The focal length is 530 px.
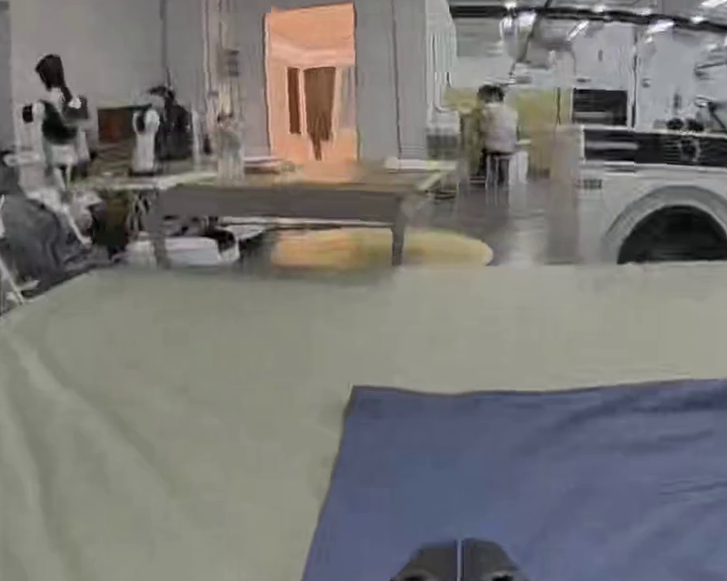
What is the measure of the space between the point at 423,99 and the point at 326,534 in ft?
19.839

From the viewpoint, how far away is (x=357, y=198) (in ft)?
3.544

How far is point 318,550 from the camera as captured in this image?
32.3 cm

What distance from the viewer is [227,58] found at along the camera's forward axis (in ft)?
19.049

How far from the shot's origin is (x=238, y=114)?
6.131 m

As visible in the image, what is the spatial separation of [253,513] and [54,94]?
11.828 ft

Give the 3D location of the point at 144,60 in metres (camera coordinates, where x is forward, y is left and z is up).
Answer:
(5.368, 2.530, 2.559)

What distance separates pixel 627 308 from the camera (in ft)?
2.402

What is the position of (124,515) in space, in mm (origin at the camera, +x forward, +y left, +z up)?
(363, 190, -169)

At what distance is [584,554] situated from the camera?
0.290 m

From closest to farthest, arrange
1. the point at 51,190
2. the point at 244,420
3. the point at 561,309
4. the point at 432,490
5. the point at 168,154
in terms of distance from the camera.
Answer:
the point at 432,490 < the point at 244,420 < the point at 561,309 < the point at 51,190 < the point at 168,154

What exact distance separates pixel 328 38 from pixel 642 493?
646.5 centimetres

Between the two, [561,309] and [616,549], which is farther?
[561,309]

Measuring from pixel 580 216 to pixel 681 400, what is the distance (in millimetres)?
925

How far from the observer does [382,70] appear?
5.825 metres

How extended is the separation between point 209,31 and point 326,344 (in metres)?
5.884

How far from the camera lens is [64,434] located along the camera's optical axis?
18.56 inches

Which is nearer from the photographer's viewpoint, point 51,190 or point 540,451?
point 540,451

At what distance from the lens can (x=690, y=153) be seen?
3.788 feet

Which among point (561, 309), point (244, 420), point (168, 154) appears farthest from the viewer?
point (168, 154)

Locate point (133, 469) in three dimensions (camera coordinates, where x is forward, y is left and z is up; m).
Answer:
(0.420, 0.204, -0.150)

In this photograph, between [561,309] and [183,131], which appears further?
[183,131]

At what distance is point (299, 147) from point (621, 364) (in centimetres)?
626.5
